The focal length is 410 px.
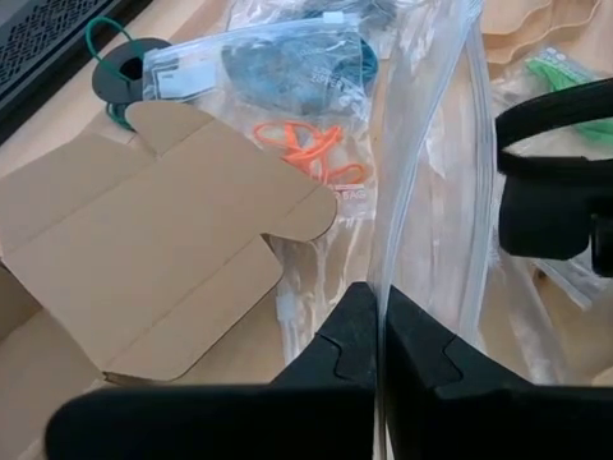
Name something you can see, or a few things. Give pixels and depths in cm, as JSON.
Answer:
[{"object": "flat brown cardboard box", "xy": [144, 230], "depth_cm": 25.2}]

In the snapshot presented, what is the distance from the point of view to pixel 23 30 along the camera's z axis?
28.03 inches

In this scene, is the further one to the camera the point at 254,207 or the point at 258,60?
the point at 258,60

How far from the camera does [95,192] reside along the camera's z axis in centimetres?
26.9

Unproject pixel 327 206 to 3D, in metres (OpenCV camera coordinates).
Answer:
(0.014, -0.015, 0.259)

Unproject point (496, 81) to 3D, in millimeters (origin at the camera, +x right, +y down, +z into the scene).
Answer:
(156, -122, 328)

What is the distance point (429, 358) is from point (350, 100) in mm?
272

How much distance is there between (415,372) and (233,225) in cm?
19.6

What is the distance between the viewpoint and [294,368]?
0.064 m

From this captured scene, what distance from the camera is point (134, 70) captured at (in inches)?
13.37

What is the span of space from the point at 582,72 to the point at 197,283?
0.336m

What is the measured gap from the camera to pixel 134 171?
27.9 cm

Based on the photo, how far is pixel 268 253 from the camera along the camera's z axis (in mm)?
235

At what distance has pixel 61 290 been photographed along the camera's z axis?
23.3 cm

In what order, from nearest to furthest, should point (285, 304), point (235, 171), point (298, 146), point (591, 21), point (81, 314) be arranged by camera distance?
point (81, 314), point (285, 304), point (235, 171), point (298, 146), point (591, 21)

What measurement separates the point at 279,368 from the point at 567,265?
0.188 meters

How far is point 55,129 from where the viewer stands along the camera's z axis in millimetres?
359

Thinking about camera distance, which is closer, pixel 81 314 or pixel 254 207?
pixel 81 314
